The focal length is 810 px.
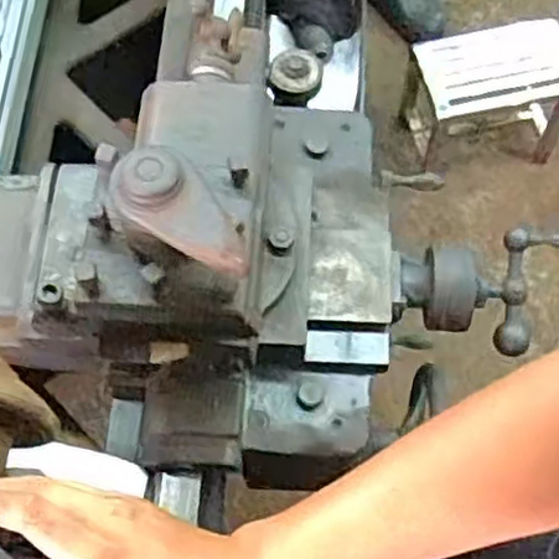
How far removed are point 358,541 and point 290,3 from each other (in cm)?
109.1

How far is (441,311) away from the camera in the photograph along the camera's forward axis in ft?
2.444

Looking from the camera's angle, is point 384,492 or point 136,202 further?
point 136,202

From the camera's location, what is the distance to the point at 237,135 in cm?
73.9

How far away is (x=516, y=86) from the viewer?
5.137ft

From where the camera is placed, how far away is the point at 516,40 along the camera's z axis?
5.232 feet

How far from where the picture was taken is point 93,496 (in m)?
0.435

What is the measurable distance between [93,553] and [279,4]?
3.653 feet

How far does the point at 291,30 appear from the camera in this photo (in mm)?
1350

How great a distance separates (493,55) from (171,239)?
1253 millimetres

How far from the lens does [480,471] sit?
0.422m

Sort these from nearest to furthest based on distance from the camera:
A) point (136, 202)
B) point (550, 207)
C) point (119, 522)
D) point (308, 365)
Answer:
point (119, 522), point (136, 202), point (308, 365), point (550, 207)

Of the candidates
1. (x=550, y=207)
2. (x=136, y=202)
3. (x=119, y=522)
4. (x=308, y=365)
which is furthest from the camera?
(x=550, y=207)

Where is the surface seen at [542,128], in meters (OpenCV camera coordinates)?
(0.573, -0.327, 1.764)

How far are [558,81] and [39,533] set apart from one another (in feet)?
4.675

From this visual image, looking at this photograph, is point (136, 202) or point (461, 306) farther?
point (461, 306)

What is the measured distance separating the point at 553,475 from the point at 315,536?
0.130m

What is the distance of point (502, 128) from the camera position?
69.14 inches

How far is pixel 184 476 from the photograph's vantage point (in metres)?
0.713

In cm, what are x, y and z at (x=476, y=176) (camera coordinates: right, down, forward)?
(43.1, -22.2, 176.5)

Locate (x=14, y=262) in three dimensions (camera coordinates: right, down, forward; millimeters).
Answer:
(-239, -15, 737)

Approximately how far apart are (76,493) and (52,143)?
24.07 inches
